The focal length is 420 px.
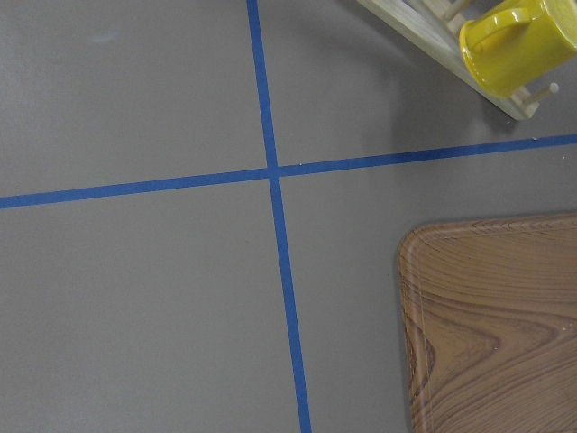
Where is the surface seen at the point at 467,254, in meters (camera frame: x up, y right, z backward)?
(-0.034, 0.167, -0.390)

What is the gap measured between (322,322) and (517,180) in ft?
0.78

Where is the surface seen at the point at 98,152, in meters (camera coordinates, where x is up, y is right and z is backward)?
(0.060, -0.171, -0.378)

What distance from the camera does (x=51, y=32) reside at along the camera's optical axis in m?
0.38

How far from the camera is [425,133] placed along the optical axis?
407mm

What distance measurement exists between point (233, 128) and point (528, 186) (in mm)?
295

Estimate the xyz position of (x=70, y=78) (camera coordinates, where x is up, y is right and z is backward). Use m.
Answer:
(0.126, -0.197, -0.378)

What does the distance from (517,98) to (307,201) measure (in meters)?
0.22

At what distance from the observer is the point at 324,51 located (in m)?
0.40

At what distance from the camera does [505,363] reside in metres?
0.39

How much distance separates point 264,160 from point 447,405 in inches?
11.04

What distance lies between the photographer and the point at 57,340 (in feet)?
1.21

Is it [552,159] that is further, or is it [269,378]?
[552,159]

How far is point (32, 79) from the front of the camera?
0.38 meters

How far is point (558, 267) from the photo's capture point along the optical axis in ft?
1.30

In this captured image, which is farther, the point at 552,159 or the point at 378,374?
the point at 552,159

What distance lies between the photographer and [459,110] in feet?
1.35

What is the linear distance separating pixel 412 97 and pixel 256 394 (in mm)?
317

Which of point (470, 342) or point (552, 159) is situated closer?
point (470, 342)

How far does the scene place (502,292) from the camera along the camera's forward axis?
391 millimetres

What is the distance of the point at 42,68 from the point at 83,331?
0.24 meters
